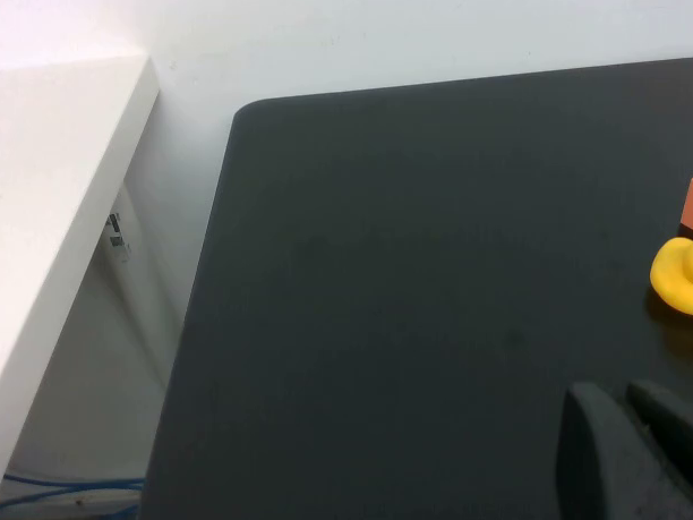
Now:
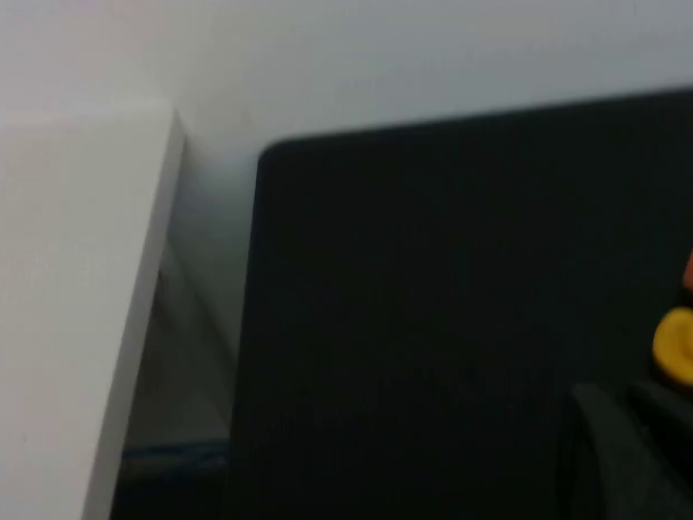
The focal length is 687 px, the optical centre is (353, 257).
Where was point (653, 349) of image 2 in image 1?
[652, 277]
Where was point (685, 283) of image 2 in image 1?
[683, 221]
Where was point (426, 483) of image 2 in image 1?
[393, 400]
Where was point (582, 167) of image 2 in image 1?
[572, 124]
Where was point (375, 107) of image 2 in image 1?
[358, 68]
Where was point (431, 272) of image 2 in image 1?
[410, 210]
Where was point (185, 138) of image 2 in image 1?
[158, 93]
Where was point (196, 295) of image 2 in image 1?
[159, 278]
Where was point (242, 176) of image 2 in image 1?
[216, 140]
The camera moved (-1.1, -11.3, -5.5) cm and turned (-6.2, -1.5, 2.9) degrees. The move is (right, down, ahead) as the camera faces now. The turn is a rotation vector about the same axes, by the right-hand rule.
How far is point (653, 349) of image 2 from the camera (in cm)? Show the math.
Same point in image 1: (652, 277)
Lens distortion: small
Corrected for the turn = (652, 277) rotated by (6.2, 1.5, -2.9) degrees = (674, 186)
Parallax in y = 186 − 349 = -163 px
Pixels from centre = 186 − 257 = -71 px
Depth = (focal length × move down − pixels from centre × move ahead) ÷ parallax = (687 × (-11.3) − (-71) × (-5.5)) ÷ (-163) = (-7763.1 − 390.5) ÷ (-163) = -8153.6 ÷ (-163) = 50.0 cm
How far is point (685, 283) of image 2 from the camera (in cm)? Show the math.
Same point in image 1: (683, 221)
Lens distortion: small
Corrected for the turn = (683, 221) rotated by (6.2, 1.5, -2.9) degrees = (706, 127)
Parallax in y = 127 − 283 = -156 px
Pixels from centre = 127 − 257 = -130 px
Depth = (focal length × move down − pixels from centre × move ahead) ÷ parallax = (687 × (-11.3) − (-130) × (-5.5)) ÷ (-156) = (-7763.1 − 715) ÷ (-156) = -8478.1 ÷ (-156) = 54.3 cm
